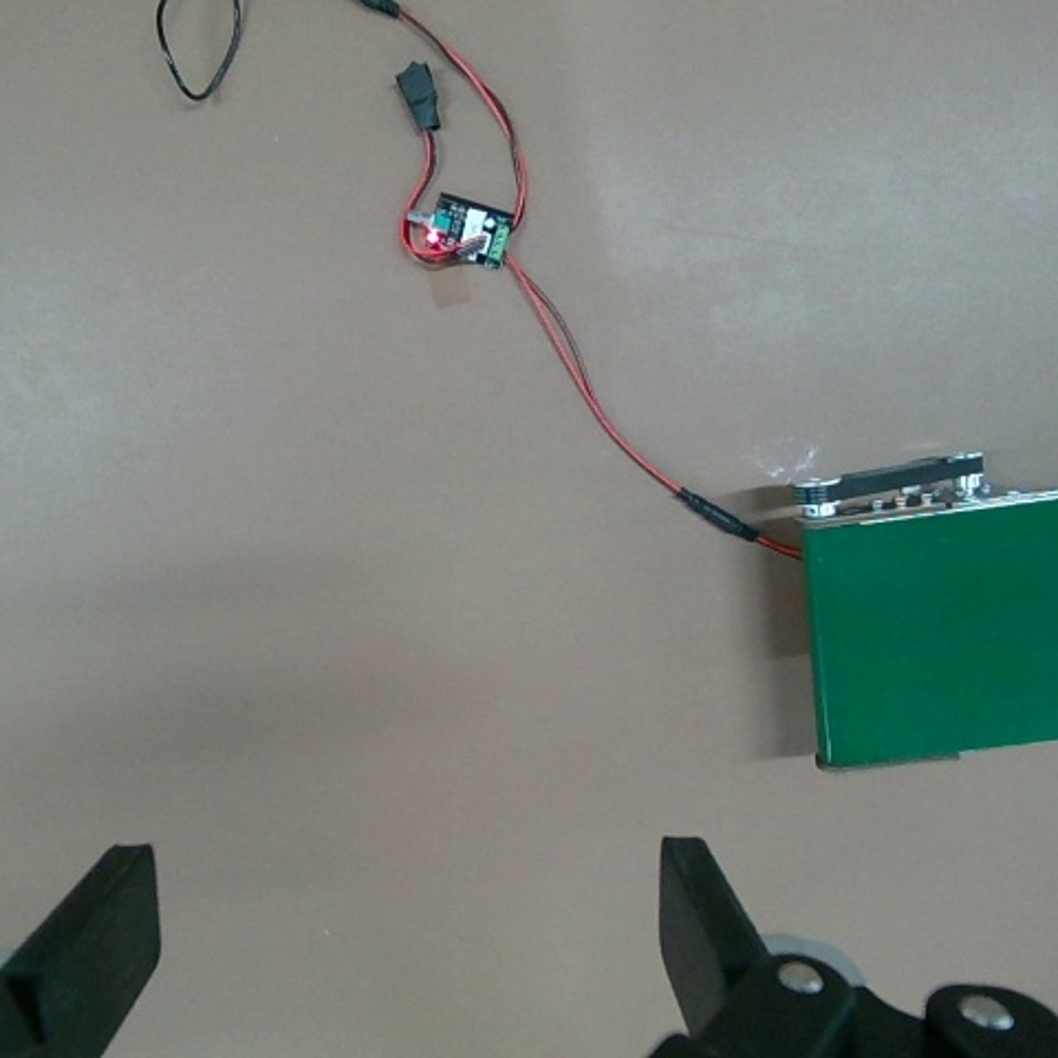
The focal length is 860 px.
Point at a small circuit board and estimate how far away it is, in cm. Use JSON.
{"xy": [463, 221], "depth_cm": 53.0}
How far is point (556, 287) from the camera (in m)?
0.544
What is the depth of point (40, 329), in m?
0.563
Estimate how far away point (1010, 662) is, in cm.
50.0
